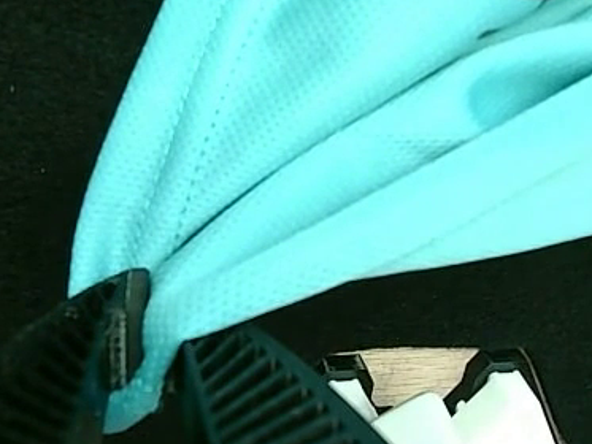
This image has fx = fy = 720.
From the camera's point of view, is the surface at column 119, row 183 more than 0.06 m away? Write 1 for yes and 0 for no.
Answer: 1
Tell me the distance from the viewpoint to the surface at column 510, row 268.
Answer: 0.238 m.
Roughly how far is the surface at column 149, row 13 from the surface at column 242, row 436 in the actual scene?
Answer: 0.101 m.
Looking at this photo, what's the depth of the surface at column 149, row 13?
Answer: 0.158 m.
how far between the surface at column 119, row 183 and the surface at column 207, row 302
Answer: 0.032 m.
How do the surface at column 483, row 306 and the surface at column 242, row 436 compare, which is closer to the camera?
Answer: The surface at column 242, row 436.
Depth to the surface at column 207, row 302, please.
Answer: 0.122 m.
